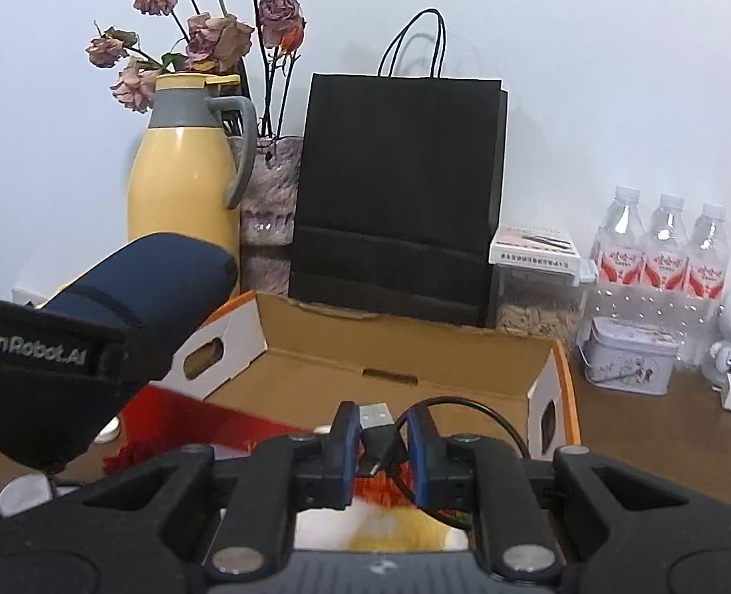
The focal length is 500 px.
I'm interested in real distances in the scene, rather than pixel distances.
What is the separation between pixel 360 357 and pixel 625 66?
19.81 inches

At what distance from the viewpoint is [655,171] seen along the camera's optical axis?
21.92 inches

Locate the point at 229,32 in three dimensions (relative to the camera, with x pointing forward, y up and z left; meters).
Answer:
(0.514, 0.313, 0.164)

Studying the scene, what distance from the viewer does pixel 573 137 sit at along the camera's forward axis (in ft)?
1.925

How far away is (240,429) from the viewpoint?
30.6 cm

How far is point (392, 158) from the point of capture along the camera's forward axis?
0.577 m

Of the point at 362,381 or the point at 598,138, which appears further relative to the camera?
the point at 598,138

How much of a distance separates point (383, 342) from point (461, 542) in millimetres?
294

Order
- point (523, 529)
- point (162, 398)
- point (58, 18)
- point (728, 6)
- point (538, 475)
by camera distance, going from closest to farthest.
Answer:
1. point (523, 529)
2. point (538, 475)
3. point (162, 398)
4. point (728, 6)
5. point (58, 18)

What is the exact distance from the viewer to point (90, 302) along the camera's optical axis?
0.180m

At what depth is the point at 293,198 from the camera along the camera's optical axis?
645mm

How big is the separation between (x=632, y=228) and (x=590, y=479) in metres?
0.586

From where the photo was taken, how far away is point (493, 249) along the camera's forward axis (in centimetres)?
50.1

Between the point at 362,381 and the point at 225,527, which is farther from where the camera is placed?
the point at 362,381

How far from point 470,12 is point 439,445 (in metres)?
0.658

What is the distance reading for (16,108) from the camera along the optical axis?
3.181ft

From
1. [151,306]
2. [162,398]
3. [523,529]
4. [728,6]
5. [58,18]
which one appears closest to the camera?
[523,529]

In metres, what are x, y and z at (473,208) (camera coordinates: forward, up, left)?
(0.546, 0.100, -0.122)

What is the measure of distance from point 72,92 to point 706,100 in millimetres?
1173

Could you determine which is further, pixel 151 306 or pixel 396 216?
pixel 396 216

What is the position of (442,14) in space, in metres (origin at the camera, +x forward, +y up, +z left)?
(0.604, 0.391, -0.104)

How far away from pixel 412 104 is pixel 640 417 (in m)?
0.436

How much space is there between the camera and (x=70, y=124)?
90.3 centimetres
